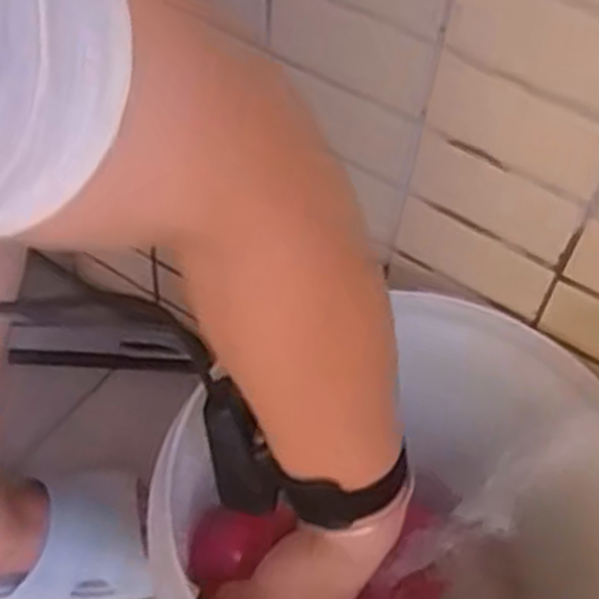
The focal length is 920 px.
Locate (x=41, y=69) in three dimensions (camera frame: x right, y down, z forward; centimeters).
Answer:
(-6.4, -5.7, 22.6)

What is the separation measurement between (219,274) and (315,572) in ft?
0.638

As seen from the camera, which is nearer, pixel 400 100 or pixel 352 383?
pixel 352 383

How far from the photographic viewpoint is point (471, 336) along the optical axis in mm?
554

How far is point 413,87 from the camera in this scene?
19.10 inches

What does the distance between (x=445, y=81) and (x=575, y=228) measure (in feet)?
0.335

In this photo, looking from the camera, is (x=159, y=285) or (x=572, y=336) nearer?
(x=572, y=336)

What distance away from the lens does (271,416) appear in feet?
1.327

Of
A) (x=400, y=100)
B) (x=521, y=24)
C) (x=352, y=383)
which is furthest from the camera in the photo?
(x=400, y=100)

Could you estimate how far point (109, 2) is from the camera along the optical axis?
0.780ft

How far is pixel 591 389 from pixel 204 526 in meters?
0.238

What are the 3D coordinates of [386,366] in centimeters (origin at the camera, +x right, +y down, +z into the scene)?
(3.7, 2.9, 39.2)

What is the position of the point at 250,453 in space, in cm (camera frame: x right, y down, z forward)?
(-2.5, 7.7, 45.3)

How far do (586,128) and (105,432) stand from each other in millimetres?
486

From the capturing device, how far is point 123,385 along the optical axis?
0.798 meters

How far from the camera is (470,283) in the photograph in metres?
0.557

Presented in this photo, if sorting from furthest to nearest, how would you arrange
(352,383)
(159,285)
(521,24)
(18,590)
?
1. (159,285)
2. (18,590)
3. (521,24)
4. (352,383)

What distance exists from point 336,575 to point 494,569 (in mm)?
166

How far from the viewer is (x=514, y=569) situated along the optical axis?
57.8cm

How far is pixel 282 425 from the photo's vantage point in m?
0.404

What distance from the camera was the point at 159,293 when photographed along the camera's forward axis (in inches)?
30.85

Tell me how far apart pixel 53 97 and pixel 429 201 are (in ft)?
1.092

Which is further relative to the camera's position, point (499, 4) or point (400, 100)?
point (400, 100)
